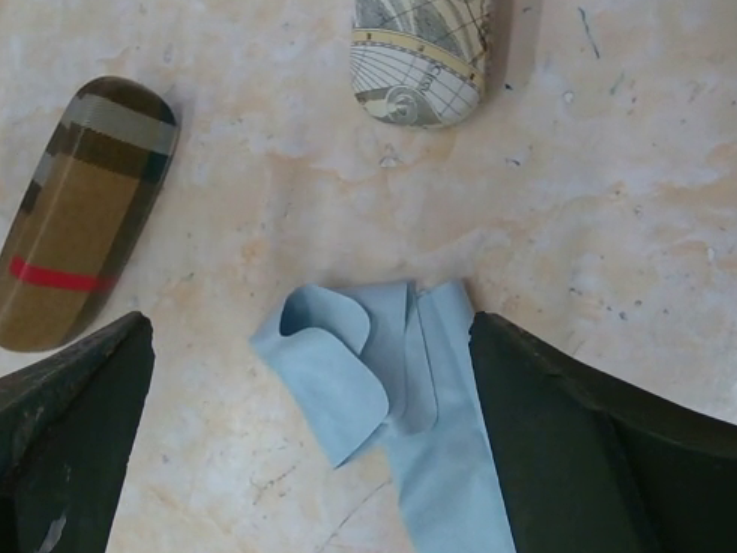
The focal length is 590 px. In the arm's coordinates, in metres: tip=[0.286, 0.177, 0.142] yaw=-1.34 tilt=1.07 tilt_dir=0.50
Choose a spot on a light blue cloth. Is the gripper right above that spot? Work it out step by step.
Light blue cloth: at (371, 359)
Spot straight below the gripper: (437, 324)
Error right in the picture ≈ -0.029 m
Error up in the picture ≈ -0.016 m
Picture right, in the arm's axes = (cos(yaw), sin(yaw)) = (cos(-1.34), sin(-1.34)) = (0.229, -0.973)
Picture up, in the arm's axes = (-sin(yaw), cos(yaw)) = (0.973, 0.229)
Move = error right × picture right + error up × picture up = -0.029 × (0.229, -0.973) + (-0.016) × (0.973, 0.229) = (-0.022, 0.025) m
New position = tip + move = (0.286, 0.177) + (-0.022, 0.025) = (0.264, 0.202) m
Distance to move = √((-0.022)² + 0.025²) = 0.033 m
Lined up (within 0.02 m)? 0.033 ≥ 0.02, so no
